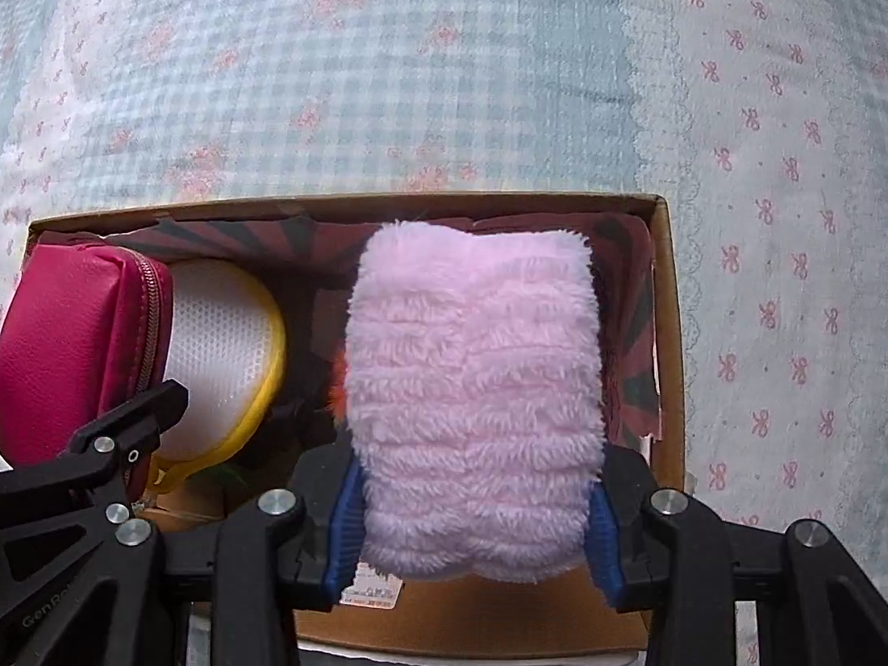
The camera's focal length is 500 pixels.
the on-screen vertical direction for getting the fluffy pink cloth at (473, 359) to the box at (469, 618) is down
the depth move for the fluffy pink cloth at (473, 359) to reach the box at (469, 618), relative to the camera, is farther
